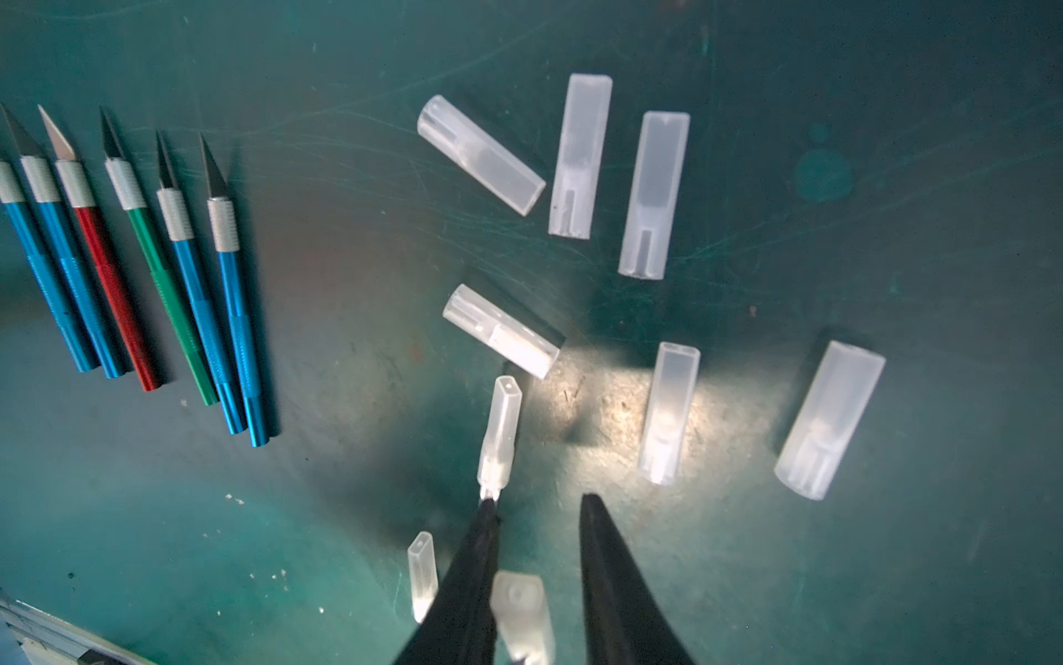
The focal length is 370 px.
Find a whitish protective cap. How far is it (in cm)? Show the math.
Location: (850, 368)
Edge pixels: (796, 491), (859, 348)
Size in the image = √((859 - 796)² + (491 - 348)²) = 156 px
True size ≈ 4.1 cm
Depth = focal length · true size / size in the image = 370 · 4.1 / 156 = 9.7 cm
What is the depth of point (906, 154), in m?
0.087
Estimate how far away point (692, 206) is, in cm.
10.4
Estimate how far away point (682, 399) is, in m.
0.111
